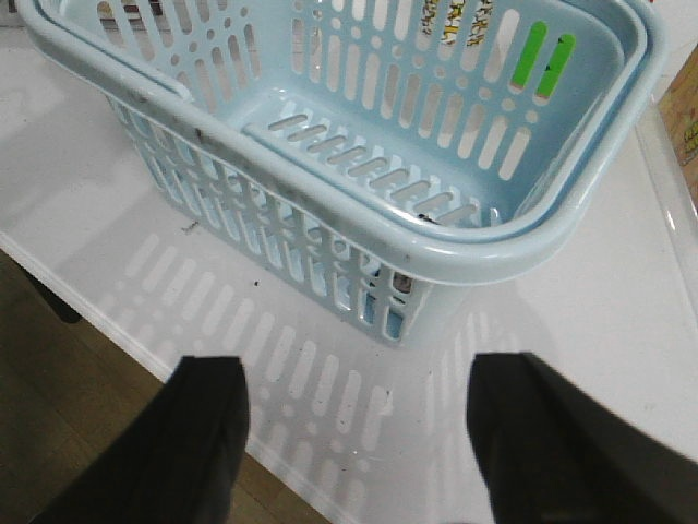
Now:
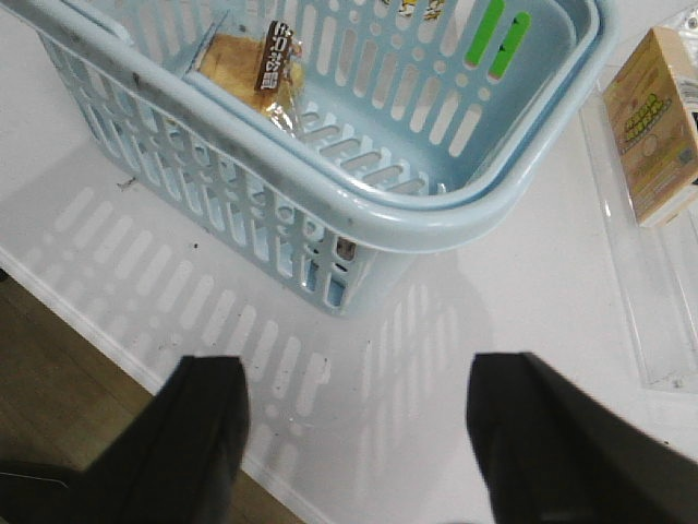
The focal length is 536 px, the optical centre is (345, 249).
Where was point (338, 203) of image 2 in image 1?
[392, 240]
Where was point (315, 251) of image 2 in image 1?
[371, 284]
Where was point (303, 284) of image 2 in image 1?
[361, 317]
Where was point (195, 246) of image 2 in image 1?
[256, 284]
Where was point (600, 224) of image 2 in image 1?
[666, 239]
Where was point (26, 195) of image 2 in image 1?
[99, 245]
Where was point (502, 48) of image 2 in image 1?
[548, 68]
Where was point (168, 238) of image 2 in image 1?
[229, 278]
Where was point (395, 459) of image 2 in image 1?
[465, 493]
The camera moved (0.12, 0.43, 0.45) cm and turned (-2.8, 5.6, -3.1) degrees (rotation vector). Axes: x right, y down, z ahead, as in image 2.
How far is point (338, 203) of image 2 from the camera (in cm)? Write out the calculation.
Match in image 1: (392, 240)
Lens distortion: small
Without the rotation = (392, 240) rotated by (2.8, -5.6, 3.1) degrees = (341, 215)
Shift in y = 215 − 203 = 12 px
Pixels from centre = 215 − 249 = -34 px
Depth = (focal length × move down − pixels from centre × move ahead) / shift = (536 × 0.43 − (-34) × 0.45) / 12 = (230.48 − (-15.3)) / 12 = 245.78 / 12 = 20.5 cm
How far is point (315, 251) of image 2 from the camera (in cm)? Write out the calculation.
Match in image 1: (371, 284)
Lens distortion: small
Without the rotation = (371, 284) rotated by (2.8, -5.6, 3.1) degrees = (317, 258)
Shift in y = 258 − 251 = 7 px, too small to triangulate
Depth by eye ≈ 31.2 cm
